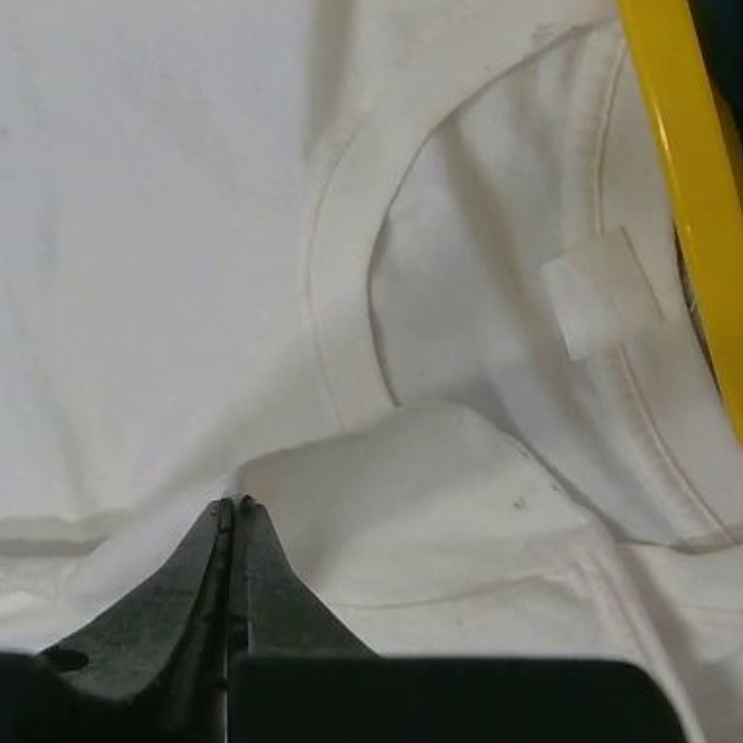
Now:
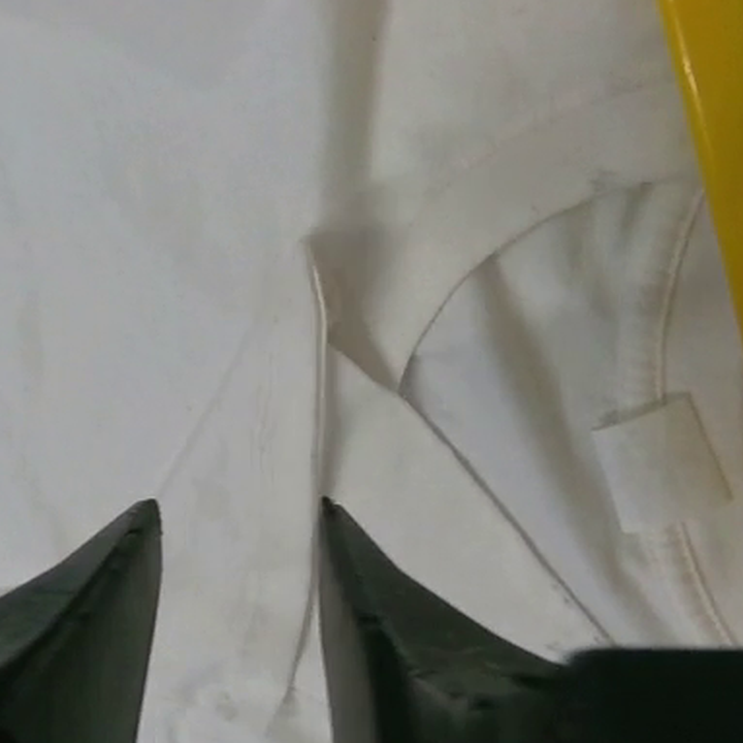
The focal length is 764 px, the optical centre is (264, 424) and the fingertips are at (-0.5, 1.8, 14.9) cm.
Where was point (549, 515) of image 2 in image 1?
[509, 353]
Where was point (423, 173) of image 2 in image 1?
[394, 46]
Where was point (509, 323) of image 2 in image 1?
[468, 174]
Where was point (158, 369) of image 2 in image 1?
[165, 259]
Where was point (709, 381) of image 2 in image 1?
[639, 214]
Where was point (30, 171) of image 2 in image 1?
[53, 79]
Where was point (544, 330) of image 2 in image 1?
[498, 178]
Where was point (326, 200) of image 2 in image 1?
[313, 78]
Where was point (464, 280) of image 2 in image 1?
[428, 138]
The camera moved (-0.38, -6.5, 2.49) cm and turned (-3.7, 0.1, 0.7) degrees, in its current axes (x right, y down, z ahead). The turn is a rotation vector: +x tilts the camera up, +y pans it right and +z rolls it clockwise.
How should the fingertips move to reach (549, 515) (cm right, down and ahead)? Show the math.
Same point in image 1: (509, 353)
Lens distortion: small
With the camera's turn undone = (509, 353) rotated by (3.7, -0.1, -0.7) degrees = (508, 300)
Shift in y = 300 - 515 = -215 px
Pixels from centre = 300 - 424 = -124 px
Depth = (focal length * move down - pixels from centre * move ahead) / shift = (764 * (-6.5) - (-124) * 2.49) / (-215) = (-4966 - (-308.76)) / (-215) = -4657.24 / (-215) = 21.7 cm
Right of the camera = (x - centre x) * depth / focal length = (549 - 264) * 21.7 / 764 = 8.1 cm
Down from the camera = (y - centre y) * depth / focal length = (515 - 424) * 21.7 / 764 = 2.6 cm
Offset = (right, down, depth) - fingertips = (8.1, 2.6, 21.7) - (-0.5, 1.8, 14.9) = (8.6, 0.8, 6.8) cm
Between the fingers? no
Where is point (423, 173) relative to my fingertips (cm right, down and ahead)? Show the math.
Same point in image 1: (394, 46)
Lens distortion: small
With the camera's turn undone = (394, 46) rotated by (3.7, -0.1, -0.7) degrees = (392, -19)
Shift in y = -19 - 173 = -192 px
Pixels from centre = -19 - 424 = -443 px
Depth = (focal length * move down - pixels from centre * move ahead) / shift = (764 * (-6.5) - (-443) * 2.49) / (-192) = (-4966 - (-1103.07)) / (-192) = -3862.93 / (-192) = 20.1 cm
Right of the camera = (x - centre x) * depth / focal length = (423 - 264) * 20.1 / 764 = 4.2 cm
Down from the camera = (y - centre y) * depth / focal length = (173 - 424) * 20.1 / 764 = -6.6 cm
Offset = (right, down, depth) - fingertips = (4.2, -6.6, 20.1) - (-0.5, 1.8, 14.9) = (4.7, -8.4, 5.2) cm
Between the fingers? no
